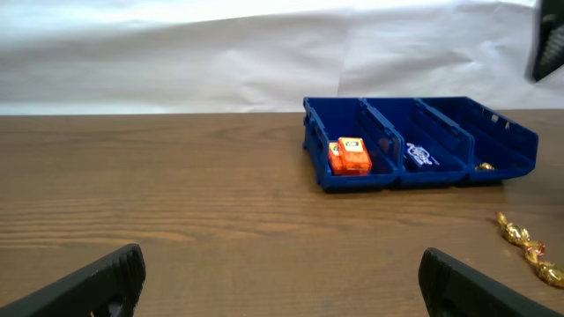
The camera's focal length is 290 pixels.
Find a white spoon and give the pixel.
This image doesn't seem to have a white spoon in it.
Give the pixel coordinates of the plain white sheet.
(177, 53)
